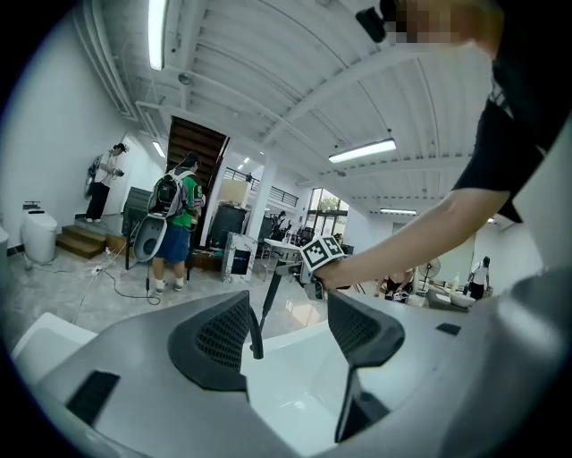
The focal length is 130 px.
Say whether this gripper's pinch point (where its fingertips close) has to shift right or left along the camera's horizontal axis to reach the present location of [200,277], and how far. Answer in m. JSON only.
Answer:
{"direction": "left", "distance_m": 1.437}

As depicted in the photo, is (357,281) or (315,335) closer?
(357,281)

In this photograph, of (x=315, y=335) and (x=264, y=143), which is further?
(x=264, y=143)

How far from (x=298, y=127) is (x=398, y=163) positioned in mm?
2026

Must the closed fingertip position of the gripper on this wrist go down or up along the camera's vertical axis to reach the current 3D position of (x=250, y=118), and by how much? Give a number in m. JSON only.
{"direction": "up", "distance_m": 2.111}

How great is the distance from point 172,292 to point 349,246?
204.09 inches

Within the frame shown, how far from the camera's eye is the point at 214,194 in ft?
8.25

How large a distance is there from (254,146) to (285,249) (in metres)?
2.32

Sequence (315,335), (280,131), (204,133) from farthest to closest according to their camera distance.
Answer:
(204,133)
(280,131)
(315,335)

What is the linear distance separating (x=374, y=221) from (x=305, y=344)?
517.3cm

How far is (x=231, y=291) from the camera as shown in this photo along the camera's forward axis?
1873 millimetres

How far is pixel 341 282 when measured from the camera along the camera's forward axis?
305mm

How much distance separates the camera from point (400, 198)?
10.933ft

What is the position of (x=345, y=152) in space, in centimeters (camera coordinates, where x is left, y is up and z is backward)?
(-96.7, 126.8, -199.5)

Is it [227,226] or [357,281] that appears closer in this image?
[357,281]

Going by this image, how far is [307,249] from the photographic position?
0.34m

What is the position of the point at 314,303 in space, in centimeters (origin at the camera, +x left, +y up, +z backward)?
(-45.6, -133.9, -214.8)

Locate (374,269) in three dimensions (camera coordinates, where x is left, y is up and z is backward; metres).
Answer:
(-0.197, -0.096, -0.266)

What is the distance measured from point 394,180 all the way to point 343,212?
2136mm

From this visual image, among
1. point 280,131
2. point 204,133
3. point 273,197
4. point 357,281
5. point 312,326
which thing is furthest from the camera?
point 273,197

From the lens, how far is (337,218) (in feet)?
15.28

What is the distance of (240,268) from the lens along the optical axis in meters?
2.20

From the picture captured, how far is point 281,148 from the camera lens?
2885 mm

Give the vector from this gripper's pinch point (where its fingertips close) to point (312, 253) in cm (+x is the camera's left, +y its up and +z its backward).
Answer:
(-5.2, -1.1, -21.6)

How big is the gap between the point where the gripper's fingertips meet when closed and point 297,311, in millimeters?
2069

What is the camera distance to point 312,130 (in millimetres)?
2097

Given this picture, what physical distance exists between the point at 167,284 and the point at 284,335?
1742 mm
